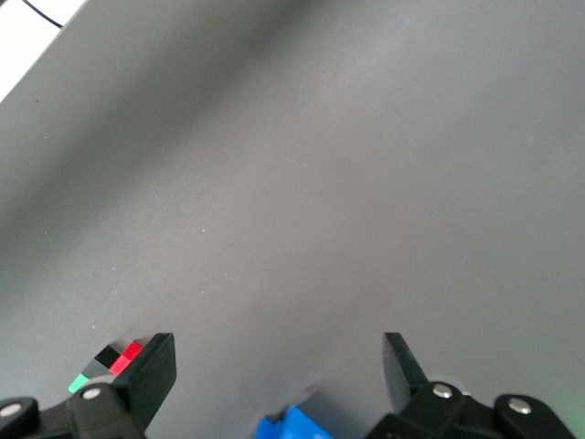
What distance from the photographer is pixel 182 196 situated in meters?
0.484

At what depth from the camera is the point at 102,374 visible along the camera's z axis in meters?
0.535

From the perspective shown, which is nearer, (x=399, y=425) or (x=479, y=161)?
(x=399, y=425)

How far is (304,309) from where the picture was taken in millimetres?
513

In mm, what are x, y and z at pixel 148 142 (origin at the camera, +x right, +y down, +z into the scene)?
(-195, -105, 470)

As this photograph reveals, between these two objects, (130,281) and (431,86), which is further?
(130,281)

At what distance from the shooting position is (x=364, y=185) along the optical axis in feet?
1.553

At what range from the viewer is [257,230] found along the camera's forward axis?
1.610 feet

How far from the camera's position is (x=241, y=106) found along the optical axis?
18.01 inches

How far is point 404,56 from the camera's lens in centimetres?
43.9

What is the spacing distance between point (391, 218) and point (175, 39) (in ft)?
1.189

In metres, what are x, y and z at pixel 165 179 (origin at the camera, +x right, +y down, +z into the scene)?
(-0.175, -0.056, 0.480)

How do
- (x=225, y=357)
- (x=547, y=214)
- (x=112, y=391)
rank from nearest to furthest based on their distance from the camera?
(x=112, y=391) < (x=547, y=214) < (x=225, y=357)

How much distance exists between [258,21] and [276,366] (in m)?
0.478

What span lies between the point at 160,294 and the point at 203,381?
6.14 inches

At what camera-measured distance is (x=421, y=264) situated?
0.493m

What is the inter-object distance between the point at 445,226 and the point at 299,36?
313 mm

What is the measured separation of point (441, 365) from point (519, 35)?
0.455 metres

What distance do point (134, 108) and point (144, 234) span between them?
6.72 inches

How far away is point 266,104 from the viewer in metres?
0.456

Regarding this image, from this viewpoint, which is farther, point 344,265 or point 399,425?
point 344,265

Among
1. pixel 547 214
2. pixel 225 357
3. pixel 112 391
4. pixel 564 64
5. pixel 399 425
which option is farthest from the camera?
pixel 225 357

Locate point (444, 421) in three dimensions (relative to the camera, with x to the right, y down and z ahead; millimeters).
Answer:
(39, 52, 91)
